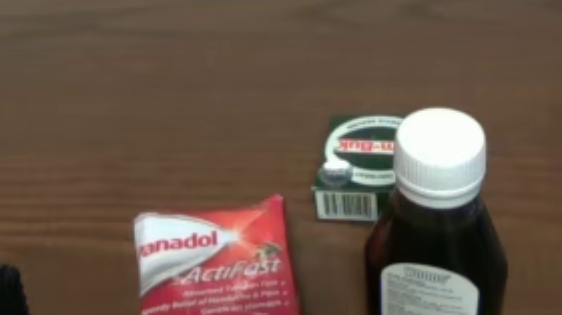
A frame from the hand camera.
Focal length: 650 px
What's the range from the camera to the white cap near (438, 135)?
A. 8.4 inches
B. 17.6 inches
A. 8.4 inches
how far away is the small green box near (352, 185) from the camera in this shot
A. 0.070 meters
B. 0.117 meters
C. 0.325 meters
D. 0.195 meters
C. 0.325 meters
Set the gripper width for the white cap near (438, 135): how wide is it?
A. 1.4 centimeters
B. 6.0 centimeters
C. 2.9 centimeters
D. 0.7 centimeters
C. 2.9 centimeters
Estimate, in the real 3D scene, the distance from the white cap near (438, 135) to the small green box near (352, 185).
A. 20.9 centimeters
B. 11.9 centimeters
B. 11.9 centimeters
